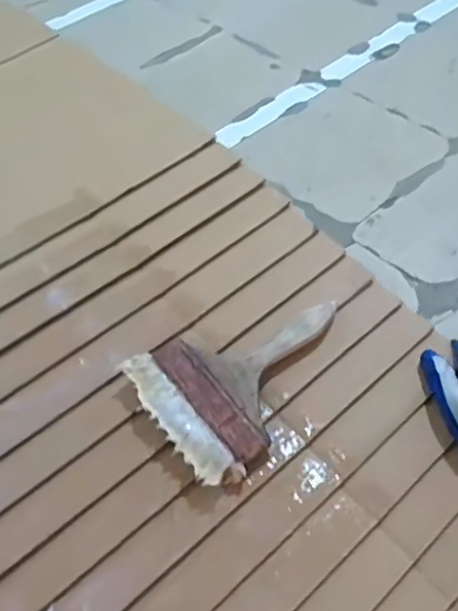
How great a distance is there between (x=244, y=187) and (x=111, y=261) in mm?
167

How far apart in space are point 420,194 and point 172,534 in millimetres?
1247

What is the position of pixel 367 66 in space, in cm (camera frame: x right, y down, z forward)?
(44.0, -75.4, 181.7)

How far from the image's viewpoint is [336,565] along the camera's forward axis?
45.1 centimetres

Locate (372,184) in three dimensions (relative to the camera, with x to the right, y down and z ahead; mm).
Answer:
(390, -327, 1555)

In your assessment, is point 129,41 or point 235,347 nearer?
point 235,347

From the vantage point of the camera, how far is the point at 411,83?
5.790ft

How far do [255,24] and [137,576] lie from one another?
1.997 m

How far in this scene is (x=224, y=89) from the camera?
1928 mm

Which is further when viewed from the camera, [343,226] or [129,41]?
[129,41]

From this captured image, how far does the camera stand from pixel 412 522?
469 mm

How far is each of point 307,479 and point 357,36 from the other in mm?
1882

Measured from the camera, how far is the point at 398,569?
1.480ft

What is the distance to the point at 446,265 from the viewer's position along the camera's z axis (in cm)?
131.8

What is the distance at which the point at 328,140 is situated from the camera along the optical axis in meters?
1.690

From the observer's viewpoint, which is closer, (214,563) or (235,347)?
(214,563)

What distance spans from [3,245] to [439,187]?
3.593ft

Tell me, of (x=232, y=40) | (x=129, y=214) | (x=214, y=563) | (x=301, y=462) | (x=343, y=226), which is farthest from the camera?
(x=232, y=40)

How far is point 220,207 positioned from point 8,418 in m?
0.299

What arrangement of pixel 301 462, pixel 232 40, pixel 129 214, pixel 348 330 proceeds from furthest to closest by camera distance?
pixel 232 40 → pixel 129 214 → pixel 348 330 → pixel 301 462

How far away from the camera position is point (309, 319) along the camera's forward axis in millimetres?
546

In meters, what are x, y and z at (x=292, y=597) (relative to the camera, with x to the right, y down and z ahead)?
(0.049, 0.224, 0.438)

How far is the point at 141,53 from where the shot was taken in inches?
79.52
